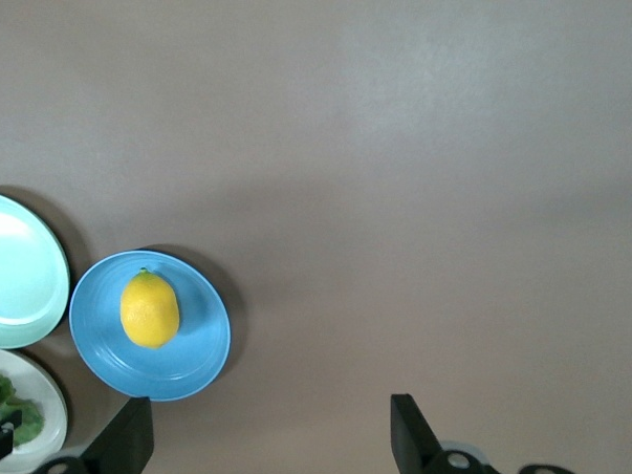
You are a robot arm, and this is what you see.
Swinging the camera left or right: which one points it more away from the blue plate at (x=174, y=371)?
right
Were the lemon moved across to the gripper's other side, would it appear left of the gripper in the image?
no
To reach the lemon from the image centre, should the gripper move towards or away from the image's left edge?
towards
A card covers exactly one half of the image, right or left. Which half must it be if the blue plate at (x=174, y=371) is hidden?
left
